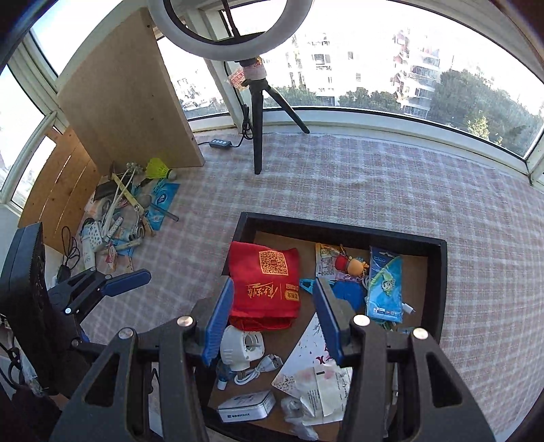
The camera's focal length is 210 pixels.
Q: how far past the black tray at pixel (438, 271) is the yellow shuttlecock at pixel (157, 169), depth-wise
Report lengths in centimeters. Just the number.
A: 21.7
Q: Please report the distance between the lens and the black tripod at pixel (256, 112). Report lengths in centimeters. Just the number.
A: 31.9
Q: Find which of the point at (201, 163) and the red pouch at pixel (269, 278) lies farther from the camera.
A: point at (201, 163)
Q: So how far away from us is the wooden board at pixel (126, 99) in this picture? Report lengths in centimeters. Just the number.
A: 32.1
